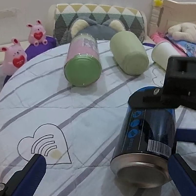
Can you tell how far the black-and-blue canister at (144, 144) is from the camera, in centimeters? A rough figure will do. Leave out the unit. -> 11
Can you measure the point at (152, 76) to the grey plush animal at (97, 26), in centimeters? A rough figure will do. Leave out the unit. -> 70
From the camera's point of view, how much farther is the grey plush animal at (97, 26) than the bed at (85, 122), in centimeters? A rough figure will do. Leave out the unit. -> 68
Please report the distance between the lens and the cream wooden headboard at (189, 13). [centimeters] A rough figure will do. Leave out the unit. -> 104
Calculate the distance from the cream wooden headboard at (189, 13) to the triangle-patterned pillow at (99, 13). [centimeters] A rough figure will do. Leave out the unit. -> 85
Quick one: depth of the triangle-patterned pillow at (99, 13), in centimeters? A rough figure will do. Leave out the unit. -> 96
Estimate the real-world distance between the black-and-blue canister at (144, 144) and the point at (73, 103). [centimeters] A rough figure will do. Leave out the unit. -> 14
